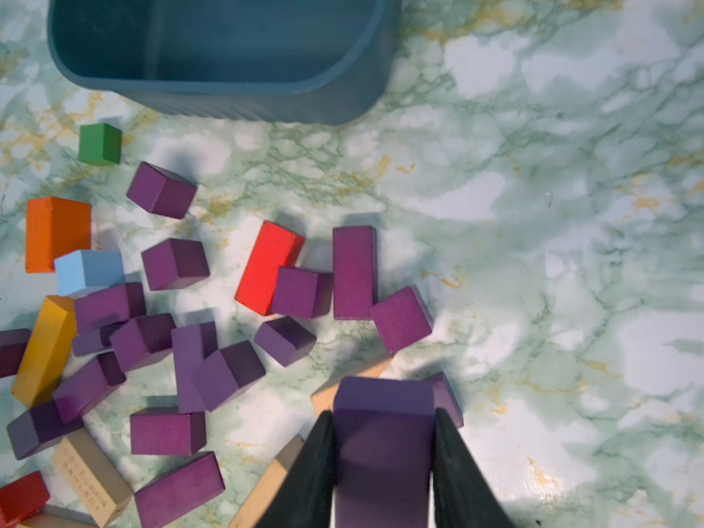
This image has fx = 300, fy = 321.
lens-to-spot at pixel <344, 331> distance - 21.5 cm
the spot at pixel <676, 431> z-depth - 15.7 cm
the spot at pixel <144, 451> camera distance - 24.3 cm
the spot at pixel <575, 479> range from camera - 17.0 cm
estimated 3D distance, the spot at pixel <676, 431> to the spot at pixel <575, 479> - 6.1 cm
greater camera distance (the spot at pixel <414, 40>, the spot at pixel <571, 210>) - The spot at pixel <414, 40>
